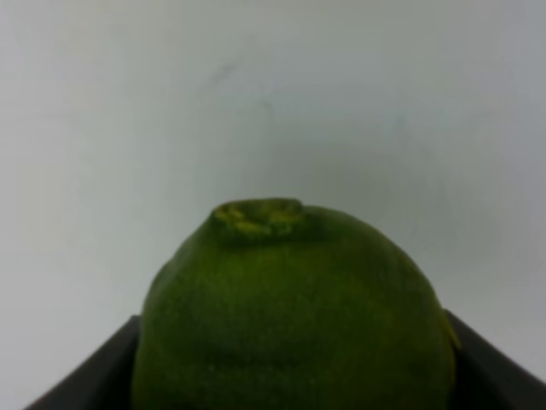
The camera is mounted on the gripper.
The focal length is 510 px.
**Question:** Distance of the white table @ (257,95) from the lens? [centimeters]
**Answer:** approx. 17.6 centimeters

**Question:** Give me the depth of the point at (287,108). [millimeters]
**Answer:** approx. 178 millimeters

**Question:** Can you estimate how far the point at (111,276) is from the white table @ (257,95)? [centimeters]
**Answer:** approx. 8.4 centimeters

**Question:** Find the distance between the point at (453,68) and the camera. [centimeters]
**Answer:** approx. 17.6 centimeters

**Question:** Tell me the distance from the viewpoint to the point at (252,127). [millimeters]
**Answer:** approx. 179 millimeters

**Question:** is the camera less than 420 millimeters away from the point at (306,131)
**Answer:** yes

